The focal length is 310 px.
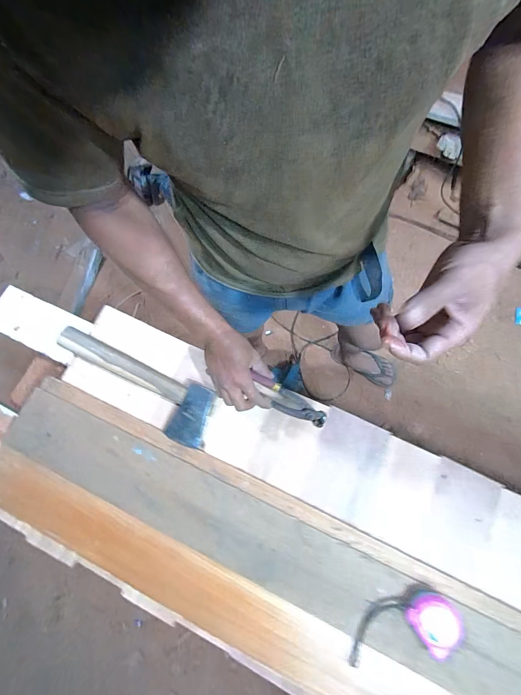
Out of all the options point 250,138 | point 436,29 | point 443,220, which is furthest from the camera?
point 443,220

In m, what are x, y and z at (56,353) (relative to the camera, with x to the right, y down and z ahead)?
(-0.442, 0.013, 0.676)

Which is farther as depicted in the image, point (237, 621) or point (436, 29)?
point (237, 621)

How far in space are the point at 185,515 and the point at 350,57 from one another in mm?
619

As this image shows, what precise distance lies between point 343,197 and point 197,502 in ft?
1.716

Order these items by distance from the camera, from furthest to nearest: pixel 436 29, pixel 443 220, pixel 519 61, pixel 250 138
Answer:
pixel 443 220, pixel 519 61, pixel 250 138, pixel 436 29

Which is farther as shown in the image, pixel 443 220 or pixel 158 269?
pixel 443 220

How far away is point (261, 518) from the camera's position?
1.760 feet

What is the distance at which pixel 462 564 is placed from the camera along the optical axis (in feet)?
1.697

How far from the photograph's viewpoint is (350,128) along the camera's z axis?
0.226 meters

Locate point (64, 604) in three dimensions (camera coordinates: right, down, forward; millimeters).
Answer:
(-895, 1174, 1423)

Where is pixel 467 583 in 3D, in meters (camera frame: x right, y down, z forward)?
(0.337, 0.385, 0.508)

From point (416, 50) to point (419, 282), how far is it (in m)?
1.476

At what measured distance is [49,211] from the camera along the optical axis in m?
1.914

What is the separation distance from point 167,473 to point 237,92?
0.562 metres

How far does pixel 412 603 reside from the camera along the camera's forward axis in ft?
1.601

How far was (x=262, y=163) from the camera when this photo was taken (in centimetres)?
24.9

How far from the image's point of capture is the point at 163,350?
2.139ft

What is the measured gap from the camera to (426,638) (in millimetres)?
464

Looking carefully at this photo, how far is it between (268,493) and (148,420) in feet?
0.870

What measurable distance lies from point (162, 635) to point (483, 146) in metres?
1.888

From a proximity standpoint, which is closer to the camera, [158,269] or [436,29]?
[436,29]

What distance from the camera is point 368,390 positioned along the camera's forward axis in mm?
1317
